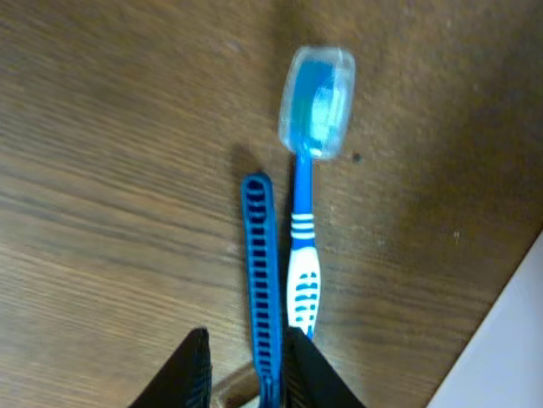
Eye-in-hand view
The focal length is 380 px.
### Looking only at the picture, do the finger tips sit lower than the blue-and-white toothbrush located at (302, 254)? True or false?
True.

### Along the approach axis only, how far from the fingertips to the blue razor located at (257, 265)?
Approximately 57 millimeters.

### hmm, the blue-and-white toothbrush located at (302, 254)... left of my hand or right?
Right, that's it.

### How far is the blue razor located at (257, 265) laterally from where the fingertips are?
Approximately 4 millimeters to the right.

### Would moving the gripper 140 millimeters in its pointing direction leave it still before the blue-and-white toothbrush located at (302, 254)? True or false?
False.

